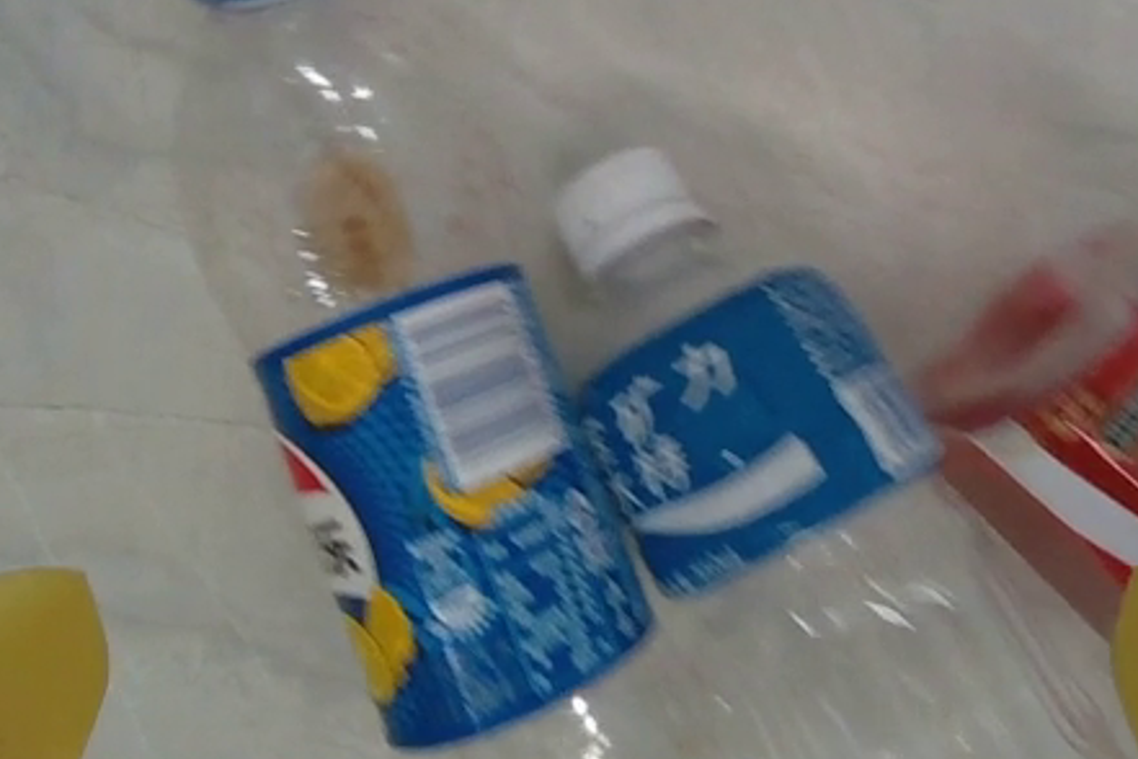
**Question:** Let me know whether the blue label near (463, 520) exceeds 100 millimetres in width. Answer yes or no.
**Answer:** No.

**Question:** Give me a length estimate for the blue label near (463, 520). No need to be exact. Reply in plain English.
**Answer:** I'd guess 74 millimetres.

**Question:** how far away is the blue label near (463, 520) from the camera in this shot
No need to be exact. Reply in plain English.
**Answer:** Its depth is about 177 millimetres.

